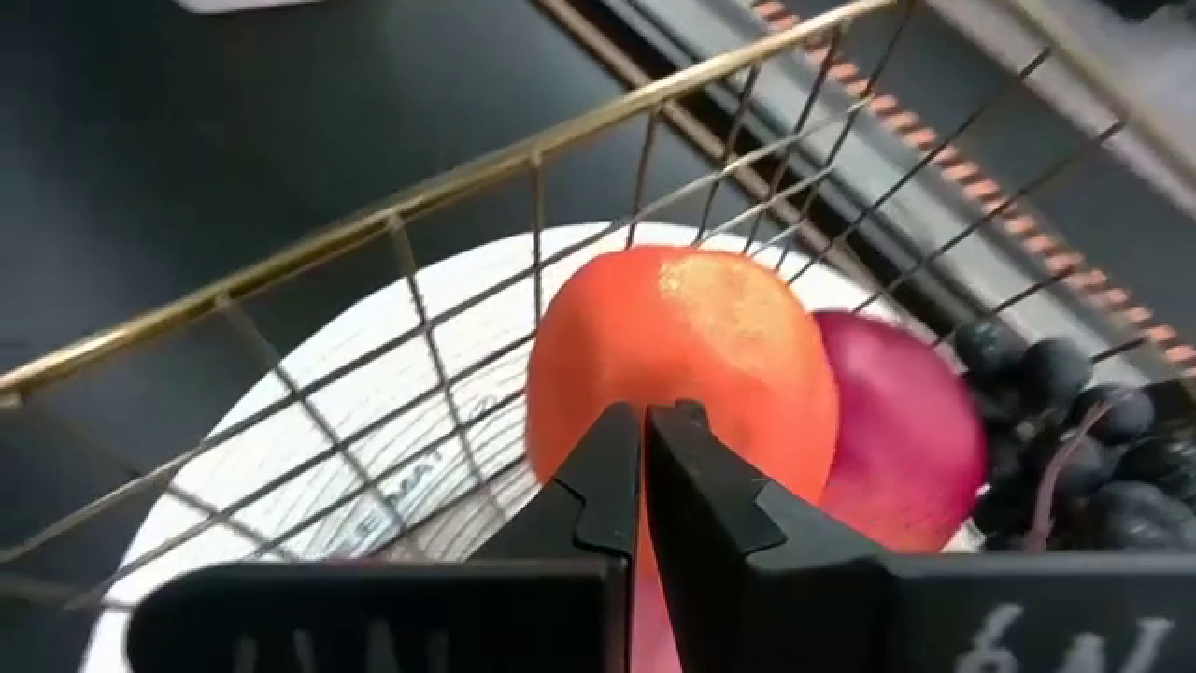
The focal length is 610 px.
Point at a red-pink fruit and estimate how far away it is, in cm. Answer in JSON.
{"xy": [907, 468], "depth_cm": 15.5}
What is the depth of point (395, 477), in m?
0.204
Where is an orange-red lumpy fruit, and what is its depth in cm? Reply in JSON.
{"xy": [675, 324], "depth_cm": 11.8}
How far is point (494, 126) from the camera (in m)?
0.264
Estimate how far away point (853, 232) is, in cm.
26.9
